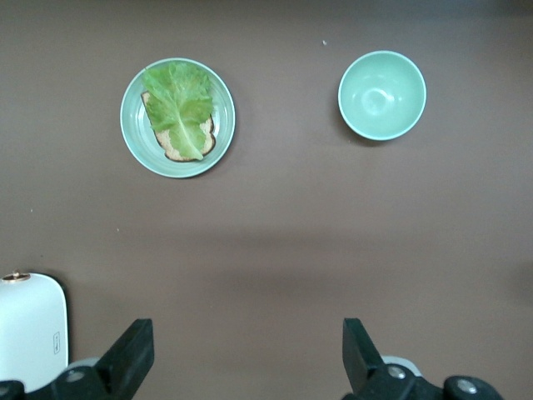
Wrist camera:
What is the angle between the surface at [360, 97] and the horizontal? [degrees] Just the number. 14
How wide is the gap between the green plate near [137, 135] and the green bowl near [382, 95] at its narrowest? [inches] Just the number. 6.8
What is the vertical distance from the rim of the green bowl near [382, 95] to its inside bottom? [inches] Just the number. 1.3
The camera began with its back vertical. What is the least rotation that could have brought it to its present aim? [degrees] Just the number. 84
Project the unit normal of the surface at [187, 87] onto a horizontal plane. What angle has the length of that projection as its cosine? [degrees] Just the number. 75
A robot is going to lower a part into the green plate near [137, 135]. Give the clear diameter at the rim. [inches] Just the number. 7.3
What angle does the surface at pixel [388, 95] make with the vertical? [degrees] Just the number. 75
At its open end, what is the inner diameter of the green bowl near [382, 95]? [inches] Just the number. 4.8
